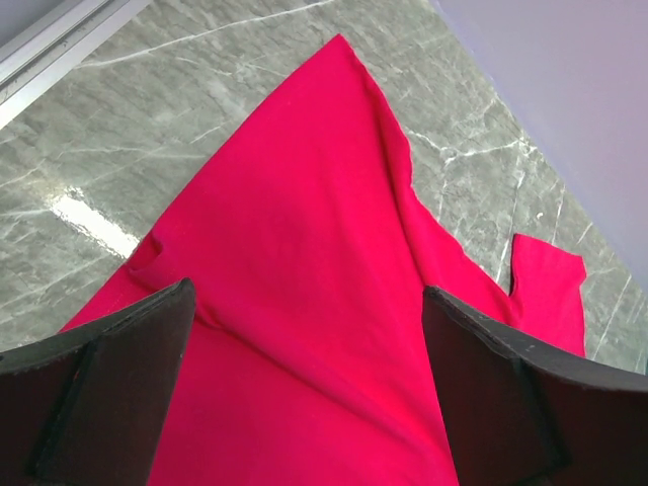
Tell me if the point at column 270, row 156 is nearer to the camera than 240 mm. Answer yes or no.
Answer: no
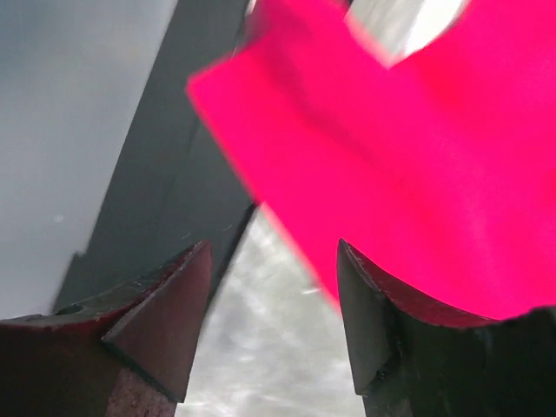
Tell me if the point at column 108, row 147 is nearer to the camera than 490 mm. Answer yes or no.
Answer: yes
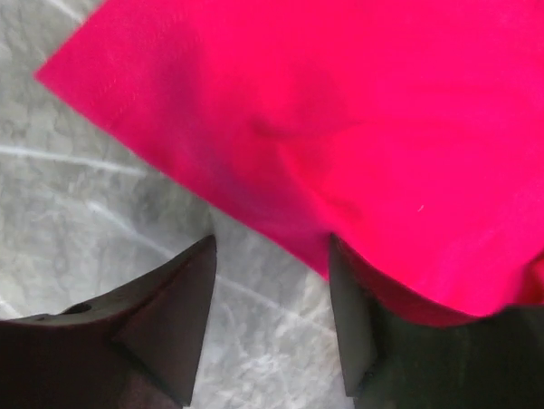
Tell me if the point at column 448, row 119 is nearer to the camera than 300 mm. Answer yes or no.
Answer: yes
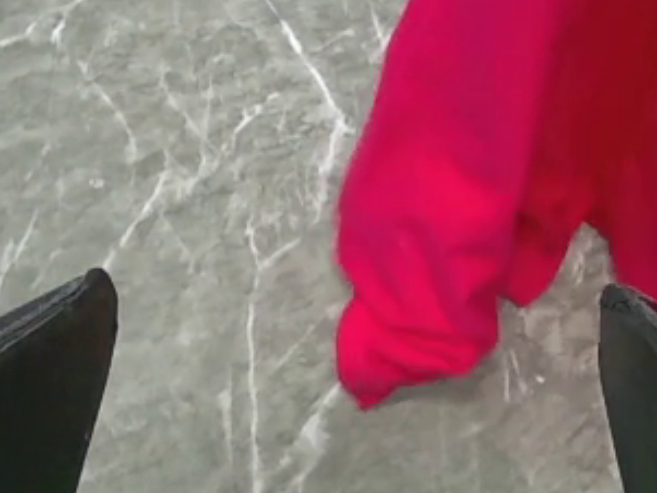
Tell me if the point at column 313, row 136 is nearer to the camera than 900 mm. Answer yes or no.
Answer: yes
